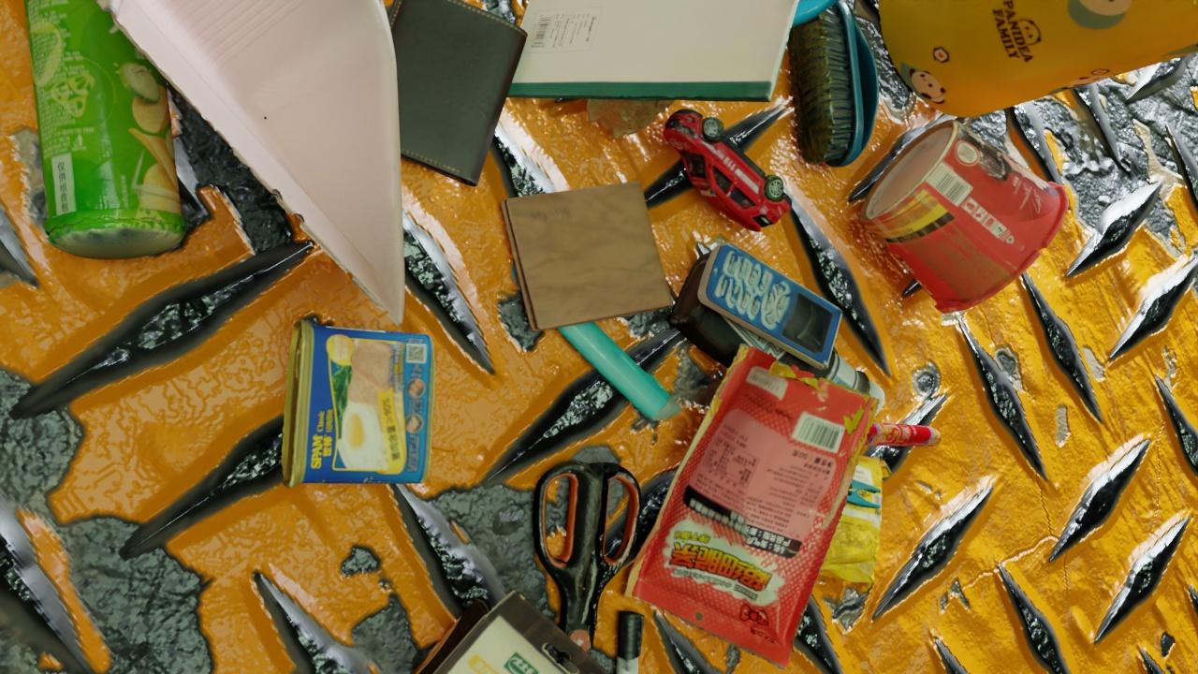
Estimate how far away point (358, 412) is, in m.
0.514
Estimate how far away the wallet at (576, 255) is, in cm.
63.1
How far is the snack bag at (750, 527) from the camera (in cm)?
62.2
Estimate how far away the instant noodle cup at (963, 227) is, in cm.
72.1
